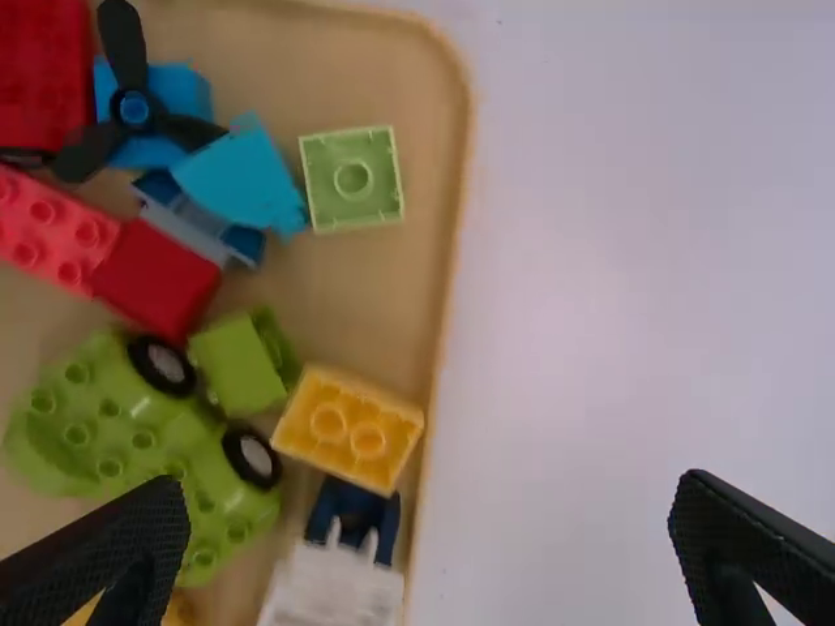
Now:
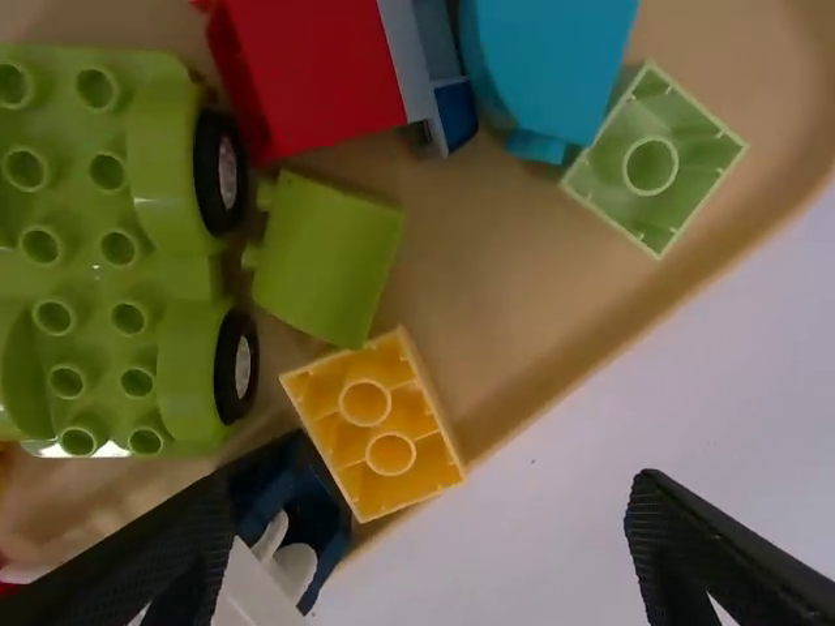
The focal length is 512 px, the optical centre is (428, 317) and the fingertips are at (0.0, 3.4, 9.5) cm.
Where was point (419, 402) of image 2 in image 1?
[358, 399]
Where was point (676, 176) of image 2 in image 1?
[371, 170]
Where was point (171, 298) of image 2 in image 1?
[186, 447]
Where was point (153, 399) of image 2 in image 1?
[220, 508]
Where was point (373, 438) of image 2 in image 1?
[351, 440]
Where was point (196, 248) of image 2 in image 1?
[177, 412]
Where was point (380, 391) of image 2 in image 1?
[331, 411]
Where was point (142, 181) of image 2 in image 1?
[126, 401]
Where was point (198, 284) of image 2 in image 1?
[195, 430]
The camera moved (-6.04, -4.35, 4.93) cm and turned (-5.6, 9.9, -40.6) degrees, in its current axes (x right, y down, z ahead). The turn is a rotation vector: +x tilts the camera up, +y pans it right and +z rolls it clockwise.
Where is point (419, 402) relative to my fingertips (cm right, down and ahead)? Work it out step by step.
In image 1: (358, 399)
Lens distortion: small
Without the rotation = (358, 399) rotated by (5.6, -9.9, 40.6) degrees = (251, 256)
Parallax in x = 251 - 419 = -168 px
Pixels from centre = 251 - 428 = -177 px
Depth = (focal length * move right - pixels from centre * move ahead) / parallax = (512 * (-6.04) - (-177) * 4.93) / (-168) = (-3092.48 - (-872.61)) / (-168) = -2219.87 / (-168) = 13.2 cm
Right of the camera = (x - centre x) * depth / focal length = (419 - 428) * 13.2 / 512 = -0.2 cm
Down from the camera = (y - centre y) * depth / focal length = (402 - 317) * 13.2 / 512 = 2.2 cm
Offset = (right, down, depth) - fingertips = (-0.2, 2.2, 13.2) - (0.0, 3.4, 9.5) = (-0.2, -1.2, 3.7) cm
Between the fingers? no
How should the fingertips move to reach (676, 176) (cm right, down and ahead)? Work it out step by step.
In image 1: (371, 170)
Lens distortion: small
Without the rotation = (371, 170) rotated by (5.6, -9.9, 40.6) degrees = (417, 82)
Parallax in x = 417 - 676 = -259 px
Pixels from centre = 417 - 428 = -11 px
Depth = (focal length * move right - pixels from centre * move ahead) / parallax = (512 * (-6.04) - (-11) * 4.93) / (-259) = (-3092.48 - (-54.23)) / (-259) = -3038.25 / (-259) = 11.7 cm
Right of the camera = (x - centre x) * depth / focal length = (676 - 428) * 11.7 / 512 = 5.7 cm
Down from the camera = (y - centre y) * depth / focal length = (176 - 317) * 11.7 / 512 = -3.2 cm
Offset = (right, down, depth) - fingertips = (5.7, -3.2, 11.7) - (0.0, 3.4, 9.5) = (5.7, -6.6, 2.2) cm
Between the fingers? no
